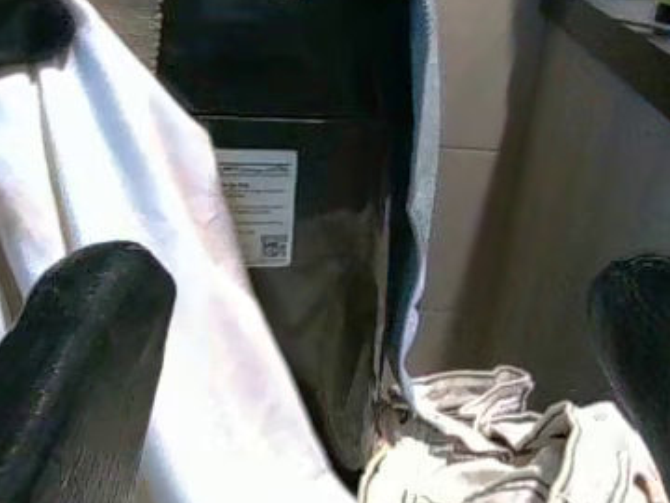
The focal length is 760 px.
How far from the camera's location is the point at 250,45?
0.267m

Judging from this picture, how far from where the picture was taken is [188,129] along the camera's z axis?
266mm

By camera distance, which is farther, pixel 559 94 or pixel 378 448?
pixel 559 94

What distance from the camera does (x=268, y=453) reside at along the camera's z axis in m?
0.283

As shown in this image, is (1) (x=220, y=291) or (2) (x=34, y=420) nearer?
(2) (x=34, y=420)

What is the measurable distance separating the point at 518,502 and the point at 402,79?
7.00 inches

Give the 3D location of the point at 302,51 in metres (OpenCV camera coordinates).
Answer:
(-0.012, -0.073, 0.272)

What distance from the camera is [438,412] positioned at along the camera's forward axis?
0.389m

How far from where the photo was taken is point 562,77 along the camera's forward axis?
0.824 m

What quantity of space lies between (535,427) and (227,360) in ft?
0.543

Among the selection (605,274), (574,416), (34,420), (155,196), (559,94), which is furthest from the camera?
(559,94)

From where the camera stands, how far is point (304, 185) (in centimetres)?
29.5

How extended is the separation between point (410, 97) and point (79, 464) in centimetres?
25.3

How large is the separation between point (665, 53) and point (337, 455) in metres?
0.367

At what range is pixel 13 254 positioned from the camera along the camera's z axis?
23.0 centimetres

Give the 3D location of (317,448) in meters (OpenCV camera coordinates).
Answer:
(-0.007, 0.079, 0.305)

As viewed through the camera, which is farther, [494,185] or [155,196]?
[494,185]

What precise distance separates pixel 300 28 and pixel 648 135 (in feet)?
1.316

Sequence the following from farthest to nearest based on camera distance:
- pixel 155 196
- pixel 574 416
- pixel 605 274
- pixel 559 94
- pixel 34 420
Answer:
pixel 559 94, pixel 574 416, pixel 155 196, pixel 605 274, pixel 34 420

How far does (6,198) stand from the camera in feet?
0.754

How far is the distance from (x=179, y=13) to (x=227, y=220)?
0.076 metres

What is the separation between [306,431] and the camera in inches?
11.99

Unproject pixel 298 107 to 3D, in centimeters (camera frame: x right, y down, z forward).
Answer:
(-1.4, -5.4, 28.0)
